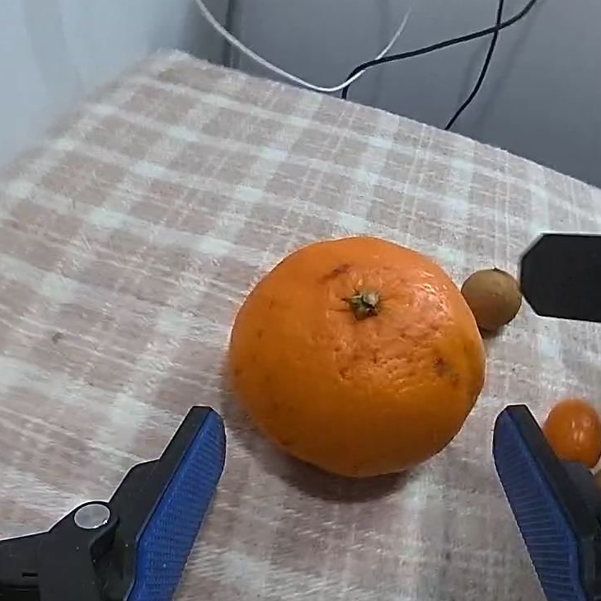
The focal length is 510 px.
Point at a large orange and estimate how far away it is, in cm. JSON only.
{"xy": [358, 354], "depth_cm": 11.8}
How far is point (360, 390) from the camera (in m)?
0.116
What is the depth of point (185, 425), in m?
0.104
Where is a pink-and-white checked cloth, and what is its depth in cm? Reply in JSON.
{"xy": [58, 263], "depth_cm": 16.9}
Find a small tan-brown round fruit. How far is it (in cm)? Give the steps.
Pixel: (490, 298)
Endpoints: (480, 269), (508, 325)
Size in the image = √((508 − 480)² + (325 − 269)²) = 63 px
Physical size ≈ 2.4 cm
Distance from the camera = focal length × physical size / size in the image = 510 × 2.4 / 63 = 19.4 cm
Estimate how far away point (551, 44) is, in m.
0.396
